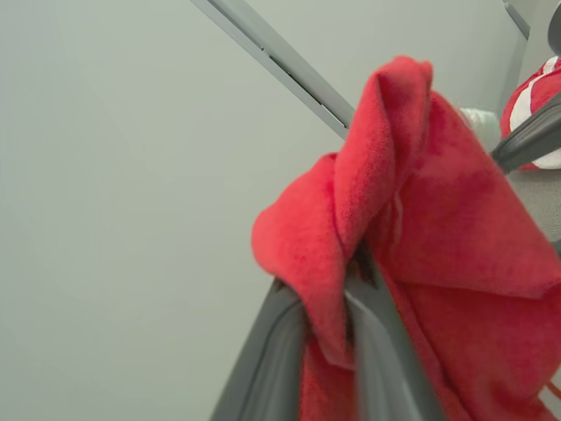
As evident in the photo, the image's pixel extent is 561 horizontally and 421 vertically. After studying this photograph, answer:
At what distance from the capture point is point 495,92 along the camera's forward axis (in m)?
1.087

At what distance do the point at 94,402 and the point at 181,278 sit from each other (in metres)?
0.182

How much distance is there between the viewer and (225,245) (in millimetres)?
573

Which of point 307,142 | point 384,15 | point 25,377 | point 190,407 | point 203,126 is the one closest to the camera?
point 25,377

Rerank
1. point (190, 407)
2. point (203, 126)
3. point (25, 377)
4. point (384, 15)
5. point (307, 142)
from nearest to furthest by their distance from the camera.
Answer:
point (25, 377)
point (190, 407)
point (203, 126)
point (307, 142)
point (384, 15)

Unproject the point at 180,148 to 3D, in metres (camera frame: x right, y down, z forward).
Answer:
(-0.152, -0.096, 0.573)

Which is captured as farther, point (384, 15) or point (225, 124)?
point (384, 15)

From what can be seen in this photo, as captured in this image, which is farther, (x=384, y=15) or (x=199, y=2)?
(x=384, y=15)

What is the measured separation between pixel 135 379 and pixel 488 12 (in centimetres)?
143.3

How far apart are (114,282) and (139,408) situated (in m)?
0.165

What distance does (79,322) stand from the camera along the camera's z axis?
45.8 cm

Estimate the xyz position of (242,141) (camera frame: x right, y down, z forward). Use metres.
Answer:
(-0.064, -0.120, 0.629)

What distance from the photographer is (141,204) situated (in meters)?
0.526

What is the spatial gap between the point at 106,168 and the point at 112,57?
16.9 cm

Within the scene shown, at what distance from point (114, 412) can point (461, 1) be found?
4.446ft

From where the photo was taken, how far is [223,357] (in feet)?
1.753

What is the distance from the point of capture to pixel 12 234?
17.36 inches

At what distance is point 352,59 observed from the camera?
804 millimetres

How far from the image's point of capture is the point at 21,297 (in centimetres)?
43.4

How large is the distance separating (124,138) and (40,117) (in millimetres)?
100

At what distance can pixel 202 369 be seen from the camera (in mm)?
517

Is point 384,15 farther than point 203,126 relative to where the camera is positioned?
Yes

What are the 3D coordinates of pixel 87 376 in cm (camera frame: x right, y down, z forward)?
(-23.5, 20.3, 45.0)
